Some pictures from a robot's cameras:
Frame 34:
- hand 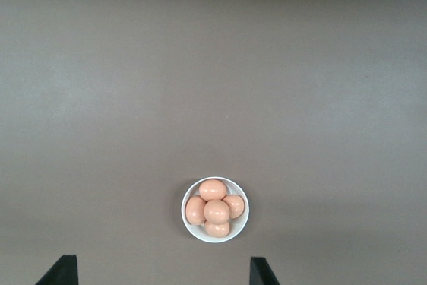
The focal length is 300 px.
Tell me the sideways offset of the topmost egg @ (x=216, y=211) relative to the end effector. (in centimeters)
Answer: Right 6.5 centimetres
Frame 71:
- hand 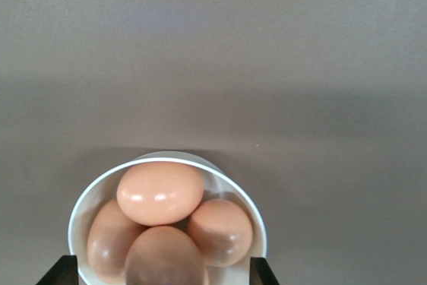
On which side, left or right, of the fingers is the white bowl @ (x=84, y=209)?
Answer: Left
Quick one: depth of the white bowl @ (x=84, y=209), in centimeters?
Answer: About 17.9 centimetres
